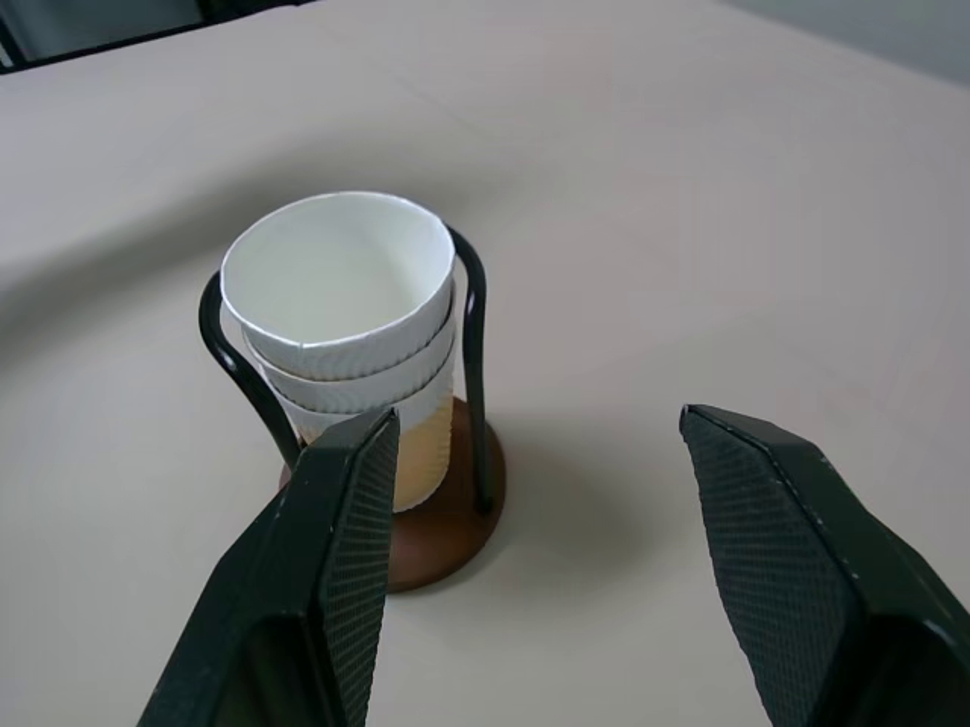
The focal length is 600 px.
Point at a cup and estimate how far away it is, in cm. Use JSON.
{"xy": [335, 283], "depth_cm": 21.3}
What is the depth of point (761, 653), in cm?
7.6
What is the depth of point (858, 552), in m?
0.06
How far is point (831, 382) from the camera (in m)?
0.33
